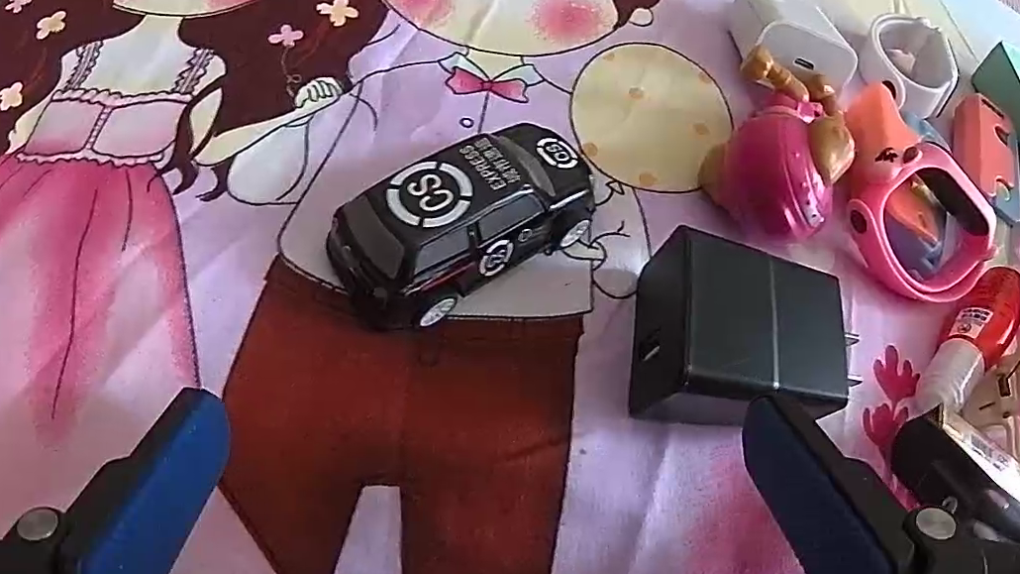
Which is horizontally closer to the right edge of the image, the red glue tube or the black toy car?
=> The red glue tube
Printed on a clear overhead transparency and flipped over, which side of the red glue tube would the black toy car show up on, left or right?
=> Right
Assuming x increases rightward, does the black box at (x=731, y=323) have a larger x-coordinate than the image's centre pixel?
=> Yes
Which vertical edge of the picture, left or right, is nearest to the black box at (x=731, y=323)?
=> Right
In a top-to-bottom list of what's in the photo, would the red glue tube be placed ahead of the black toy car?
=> No
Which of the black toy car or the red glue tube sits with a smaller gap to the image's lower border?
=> The red glue tube
